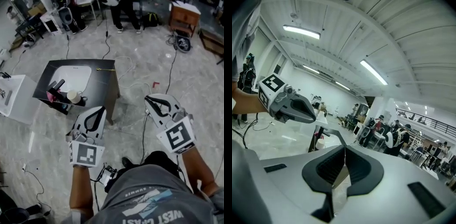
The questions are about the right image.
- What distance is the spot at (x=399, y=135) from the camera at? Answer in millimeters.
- 1359 mm
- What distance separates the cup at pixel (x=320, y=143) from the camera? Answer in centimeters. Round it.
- 61 cm
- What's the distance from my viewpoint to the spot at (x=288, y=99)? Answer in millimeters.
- 174 mm
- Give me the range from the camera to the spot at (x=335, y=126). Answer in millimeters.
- 3819 mm
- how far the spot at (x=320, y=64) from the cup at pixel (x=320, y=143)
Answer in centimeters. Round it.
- 420 cm
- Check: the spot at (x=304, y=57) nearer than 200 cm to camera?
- no
